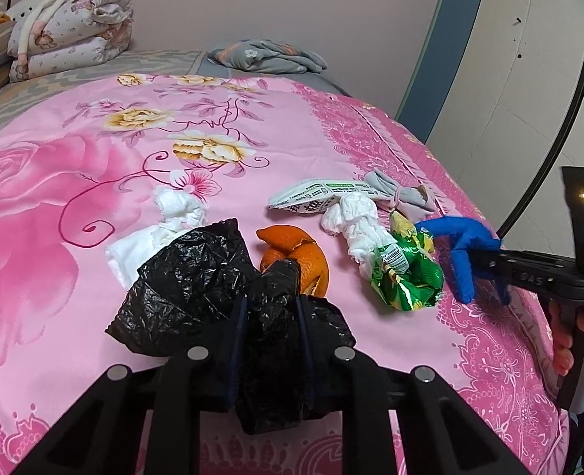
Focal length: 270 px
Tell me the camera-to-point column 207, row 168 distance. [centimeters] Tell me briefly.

Maybe 25.9 cm.

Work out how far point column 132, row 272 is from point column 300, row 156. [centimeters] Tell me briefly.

Roughly 24.9 cm.

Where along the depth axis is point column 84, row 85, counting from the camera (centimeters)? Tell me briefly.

The camera is 38.9 cm from point column 84, row 85.

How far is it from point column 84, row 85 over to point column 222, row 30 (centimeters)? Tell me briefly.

Around 112.6 cm.

